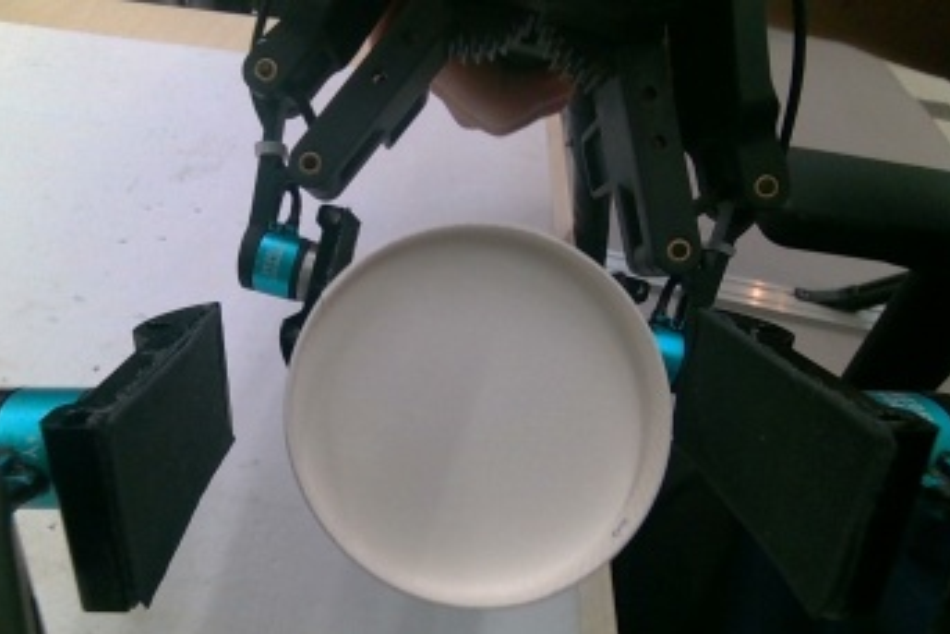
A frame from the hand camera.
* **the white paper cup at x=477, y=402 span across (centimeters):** 5.2
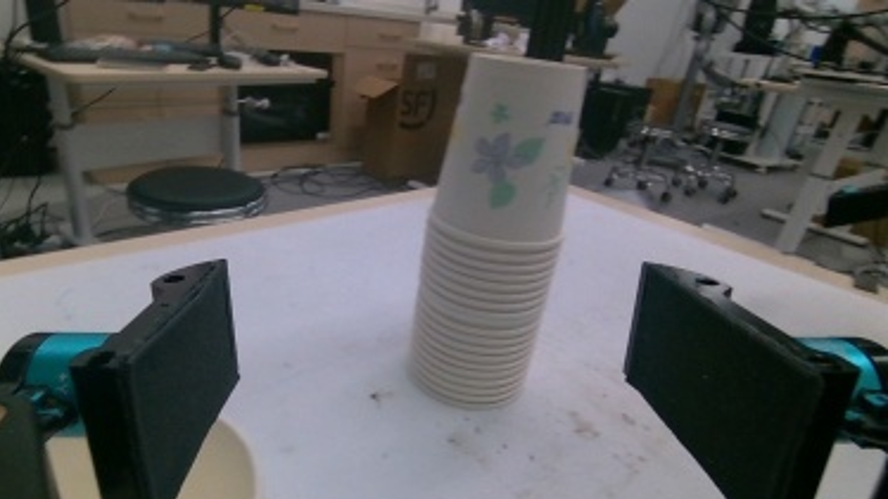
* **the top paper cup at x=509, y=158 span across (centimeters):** 5.5
